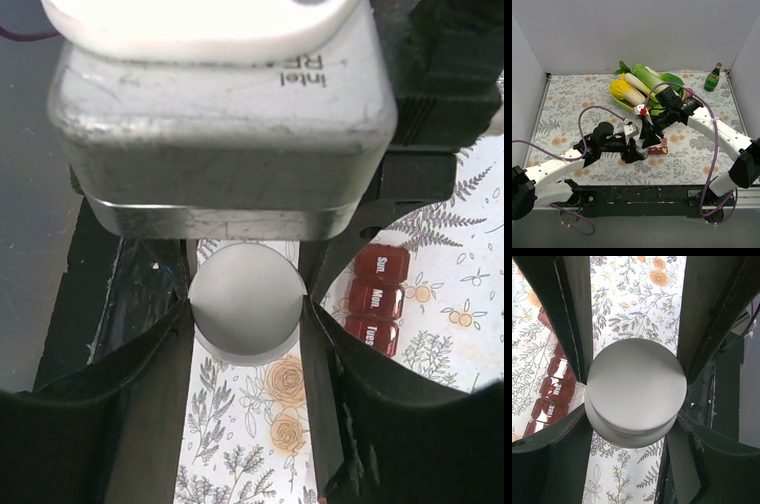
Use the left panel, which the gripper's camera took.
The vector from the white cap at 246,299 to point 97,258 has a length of 11.7 inches.
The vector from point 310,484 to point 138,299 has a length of 8.5 inches.
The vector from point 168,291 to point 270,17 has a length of 13.7 inches.
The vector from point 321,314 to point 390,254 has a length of 8.0 inches.
